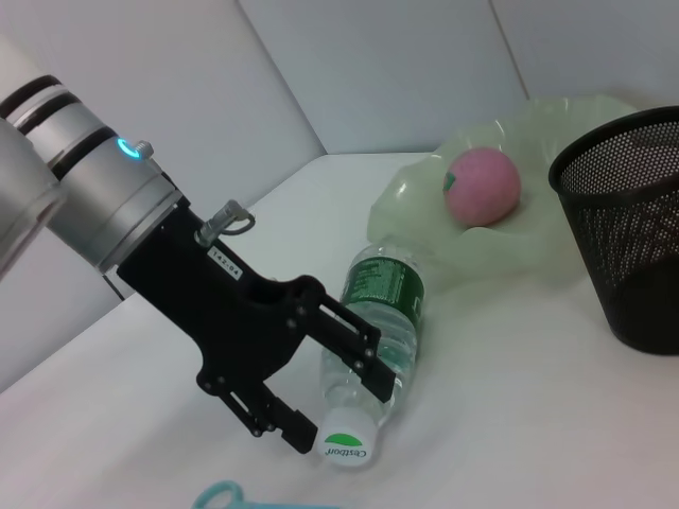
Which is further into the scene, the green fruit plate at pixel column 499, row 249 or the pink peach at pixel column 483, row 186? the pink peach
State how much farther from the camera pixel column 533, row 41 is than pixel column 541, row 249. around 4.7 in
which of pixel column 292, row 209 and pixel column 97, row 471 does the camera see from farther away pixel column 292, row 209
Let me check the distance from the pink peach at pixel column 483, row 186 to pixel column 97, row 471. around 15.3 in
